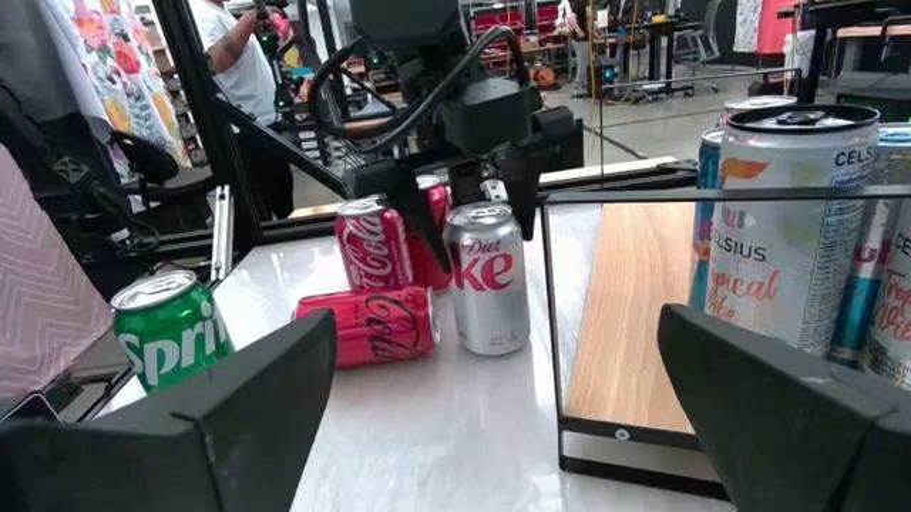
1. From the camera's angle, does the green can located at (168, 326) head right if it's pushed away from the red Coca-Cola can located at (367, 222)?
(a) yes (b) no
b
2. In a horizontally flipped copy of this image, which side of the green can located at (168, 326) would the red Coca-Cola can located at (367, 222) be on, left or right?
(a) left (b) right
a
